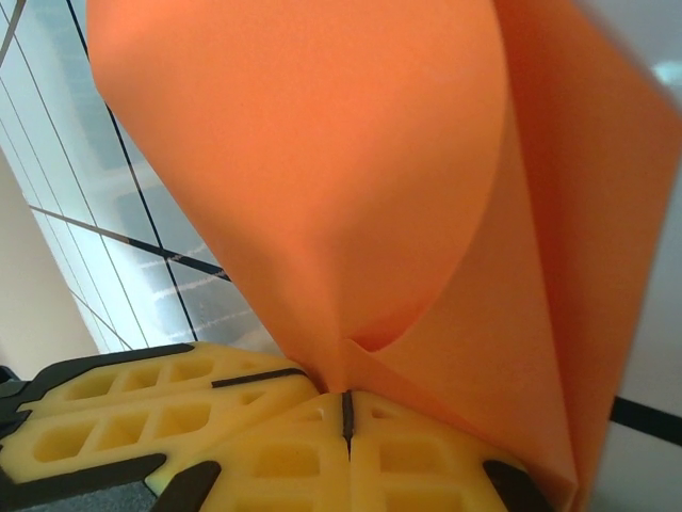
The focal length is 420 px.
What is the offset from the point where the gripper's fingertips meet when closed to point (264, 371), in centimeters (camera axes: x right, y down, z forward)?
(-2.0, -0.8, 0.7)

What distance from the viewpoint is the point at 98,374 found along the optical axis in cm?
10.6

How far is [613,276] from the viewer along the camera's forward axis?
0.044 m

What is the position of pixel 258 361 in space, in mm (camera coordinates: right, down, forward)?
(-21, 25, 105)

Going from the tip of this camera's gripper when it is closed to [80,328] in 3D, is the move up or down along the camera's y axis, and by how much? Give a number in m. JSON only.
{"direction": "down", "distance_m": 0.059}

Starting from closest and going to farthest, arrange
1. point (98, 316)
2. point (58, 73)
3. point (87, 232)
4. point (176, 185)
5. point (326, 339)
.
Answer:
point (326, 339)
point (176, 185)
point (58, 73)
point (87, 232)
point (98, 316)

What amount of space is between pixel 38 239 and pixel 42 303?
0.279ft

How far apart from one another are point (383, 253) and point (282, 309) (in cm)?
3.9

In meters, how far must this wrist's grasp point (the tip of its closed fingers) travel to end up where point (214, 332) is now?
0.074

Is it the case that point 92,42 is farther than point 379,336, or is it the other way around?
point 92,42

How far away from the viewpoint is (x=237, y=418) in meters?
0.084

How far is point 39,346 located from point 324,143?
0.648m

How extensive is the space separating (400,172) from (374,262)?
0.66 inches

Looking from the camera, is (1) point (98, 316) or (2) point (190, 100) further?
(1) point (98, 316)

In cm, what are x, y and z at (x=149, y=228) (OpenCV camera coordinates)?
(-7.2, -1.2, 15.8)

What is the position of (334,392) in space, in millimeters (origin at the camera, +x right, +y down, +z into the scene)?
(-1, 30, 96)

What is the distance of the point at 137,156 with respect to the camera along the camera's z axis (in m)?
0.135

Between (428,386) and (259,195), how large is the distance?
0.158 feet

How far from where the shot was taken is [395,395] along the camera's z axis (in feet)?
0.263

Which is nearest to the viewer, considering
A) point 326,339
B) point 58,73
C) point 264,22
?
point 264,22

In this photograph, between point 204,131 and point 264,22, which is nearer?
point 264,22

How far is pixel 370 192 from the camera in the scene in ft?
0.206

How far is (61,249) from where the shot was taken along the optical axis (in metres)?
0.396

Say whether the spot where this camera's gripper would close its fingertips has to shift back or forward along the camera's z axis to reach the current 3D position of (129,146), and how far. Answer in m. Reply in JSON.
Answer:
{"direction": "forward", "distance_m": 0.045}

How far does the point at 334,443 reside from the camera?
68 millimetres

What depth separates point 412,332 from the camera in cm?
6.8
